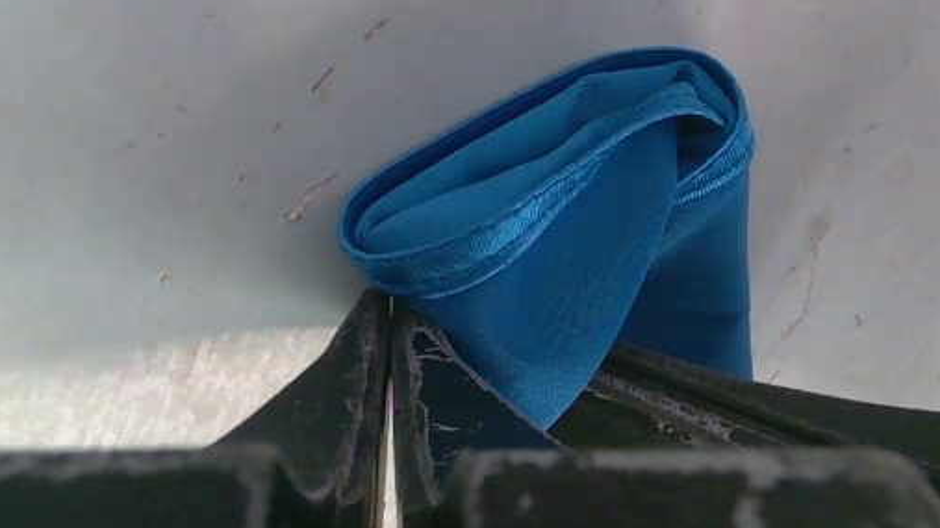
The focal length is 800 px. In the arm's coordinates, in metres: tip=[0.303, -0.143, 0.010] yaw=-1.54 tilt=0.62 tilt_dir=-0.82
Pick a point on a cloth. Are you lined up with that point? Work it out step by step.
Cloth: pixel (549, 226)
Spot straight below the gripper: (382, 296)
Error right in the picture ≈ 0.019 m
Error up in the picture ≈ 0.021 m
Picture right, in the arm's axes = (cos(yaw), sin(yaw)) = (cos(-1.54), sin(-1.54)) = (0.031, -1.000)
Picture up, in the arm's axes = (-sin(yaw), cos(yaw)) = (1.000, 0.031)
Move = error right · picture right + error up · picture up = 0.019 · (0.031, -1.000) + 0.021 · (1.000, 0.031) = (0.022, -0.018) m
Target = tip + move = (0.303, -0.143) + (0.022, -0.018) = (0.325, -0.161) m
Distance to move = √(0.022² + (-0.018)²) = 0.028 m
Lined up (within 0.02 m)? 0.028 ≥ 0.02, so no
